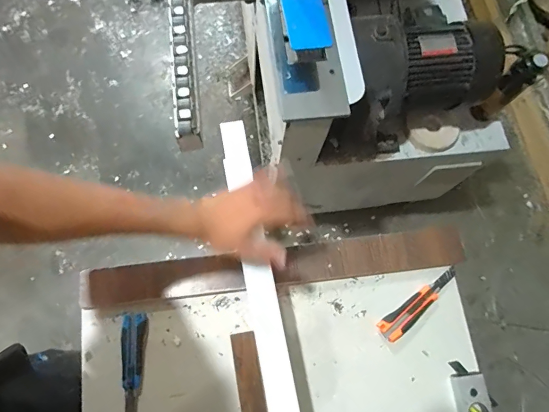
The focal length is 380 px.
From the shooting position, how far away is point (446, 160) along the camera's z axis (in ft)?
3.66

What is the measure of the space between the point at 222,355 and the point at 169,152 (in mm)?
1120

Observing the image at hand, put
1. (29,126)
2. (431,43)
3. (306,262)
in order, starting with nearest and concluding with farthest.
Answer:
(306,262)
(431,43)
(29,126)

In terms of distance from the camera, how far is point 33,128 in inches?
61.99

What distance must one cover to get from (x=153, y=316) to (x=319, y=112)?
0.51 m

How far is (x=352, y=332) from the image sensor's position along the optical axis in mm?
679

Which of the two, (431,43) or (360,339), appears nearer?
(360,339)

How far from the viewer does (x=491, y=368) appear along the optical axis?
139.4 cm

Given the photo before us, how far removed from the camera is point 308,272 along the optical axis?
697 millimetres

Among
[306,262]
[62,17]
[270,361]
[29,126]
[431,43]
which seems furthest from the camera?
[62,17]

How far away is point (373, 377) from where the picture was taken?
65.5 cm

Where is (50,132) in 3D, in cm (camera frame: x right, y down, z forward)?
(-94.7, -31.0, 157.4)

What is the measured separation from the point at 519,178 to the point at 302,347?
1433 millimetres

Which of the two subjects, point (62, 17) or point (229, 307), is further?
point (62, 17)

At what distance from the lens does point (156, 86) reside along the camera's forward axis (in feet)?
5.49

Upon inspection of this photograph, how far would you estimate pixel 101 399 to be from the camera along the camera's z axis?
0.61 metres

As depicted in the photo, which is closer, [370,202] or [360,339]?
[360,339]

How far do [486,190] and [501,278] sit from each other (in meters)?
0.36

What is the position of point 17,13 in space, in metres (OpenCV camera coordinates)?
(-1.192, -0.887, 1.740)

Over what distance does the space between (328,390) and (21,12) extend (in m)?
2.08

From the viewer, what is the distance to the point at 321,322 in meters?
0.69

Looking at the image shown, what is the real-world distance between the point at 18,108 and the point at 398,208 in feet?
5.47

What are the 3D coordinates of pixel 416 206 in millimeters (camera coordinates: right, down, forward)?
(588, 5, 1591)
